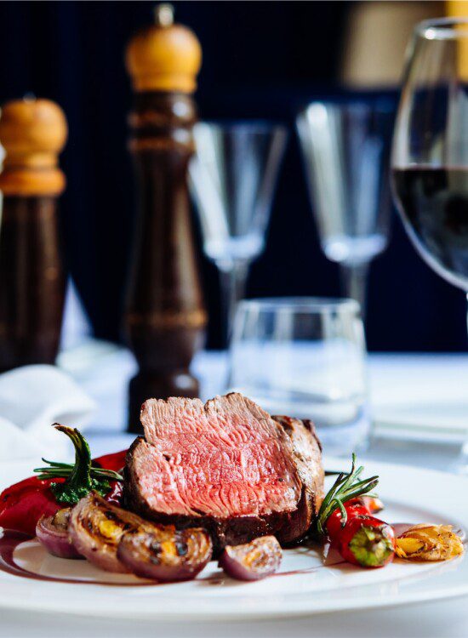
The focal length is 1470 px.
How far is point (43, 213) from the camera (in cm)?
94.4
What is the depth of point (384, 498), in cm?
74.4
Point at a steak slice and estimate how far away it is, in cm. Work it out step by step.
Pixel: (225, 469)
Opposite edges: (128, 451), (321, 487)
Apparent size = √((321 - 128)² + (487 - 451)²) = 196 px
Actual size ≈ 9.2 cm
Distance from the camera = focal length · actual size / apparent size = 1470 · 9.2 / 196 = 69.0 cm
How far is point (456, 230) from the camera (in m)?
0.87
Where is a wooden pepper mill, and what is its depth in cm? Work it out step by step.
Pixel: (163, 215)
Opposite edges: (139, 430), (163, 4)
Apparent size = √((163 - 139)² + (430 - 4)²) = 427 px
Actual size ≈ 27.2 cm
Distance from the camera = focal length · actual size / apparent size = 1470 · 27.2 / 427 = 93.6 cm
